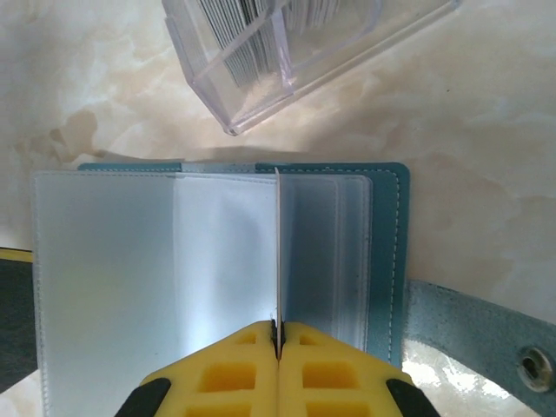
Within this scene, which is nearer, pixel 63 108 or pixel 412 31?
pixel 412 31

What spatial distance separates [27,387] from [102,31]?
9.00 inches

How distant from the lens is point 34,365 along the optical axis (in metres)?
0.134

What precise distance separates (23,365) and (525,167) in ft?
0.633

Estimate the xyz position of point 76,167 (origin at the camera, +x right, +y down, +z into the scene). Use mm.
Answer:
(-113, -25, 190)

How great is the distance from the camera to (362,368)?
6.7 centimetres

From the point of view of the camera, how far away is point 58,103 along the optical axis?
193mm

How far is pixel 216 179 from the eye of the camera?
134 mm

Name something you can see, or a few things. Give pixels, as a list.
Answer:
- slippery clear sleeve (276,252)

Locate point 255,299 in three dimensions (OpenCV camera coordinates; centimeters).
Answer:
(-0.8, 3.3, 12.9)

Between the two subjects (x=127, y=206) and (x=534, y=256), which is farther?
(x=127, y=206)

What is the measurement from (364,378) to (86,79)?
0.197 meters

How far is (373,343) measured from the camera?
0.124 metres

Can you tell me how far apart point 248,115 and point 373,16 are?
5.9cm

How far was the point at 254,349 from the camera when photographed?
0.244 feet

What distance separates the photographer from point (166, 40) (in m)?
0.158

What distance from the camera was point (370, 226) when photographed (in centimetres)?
12.0

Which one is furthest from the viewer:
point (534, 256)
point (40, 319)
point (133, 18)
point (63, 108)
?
point (63, 108)
